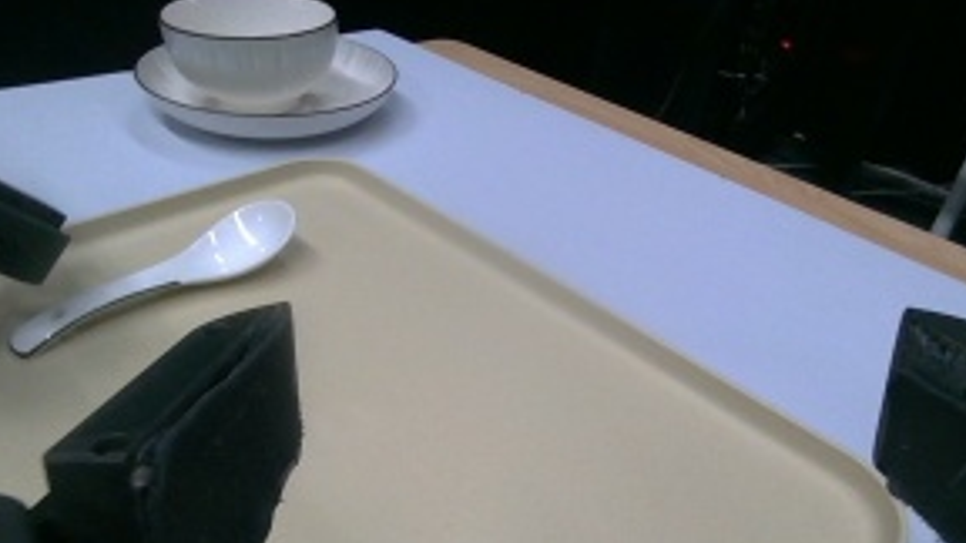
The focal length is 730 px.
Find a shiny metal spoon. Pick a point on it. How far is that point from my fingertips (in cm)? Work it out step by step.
Where the fingertips would meet: pixel (572, 353), depth ≈ 11.2 cm
Shiny metal spoon: pixel (246, 236), depth ≈ 36.6 cm
Forward = object depth − fingertip depth = 36.6 − 11.2 = 25.4 cm
Right of the fingertips ≈ -14.4 cm
Down from the fingertips ≈ -4.4 cm
Distance = √(forward² + right² + down²) = √(25.4² + (-14.4)² + (-4.4)²) = 29.5 cm
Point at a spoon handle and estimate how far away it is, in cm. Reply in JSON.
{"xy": [55, 320], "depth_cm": 31.6}
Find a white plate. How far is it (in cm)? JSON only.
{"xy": [337, 105], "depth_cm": 52.3}
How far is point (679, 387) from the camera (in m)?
0.33
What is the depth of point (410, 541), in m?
0.25
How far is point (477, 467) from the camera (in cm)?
28.0
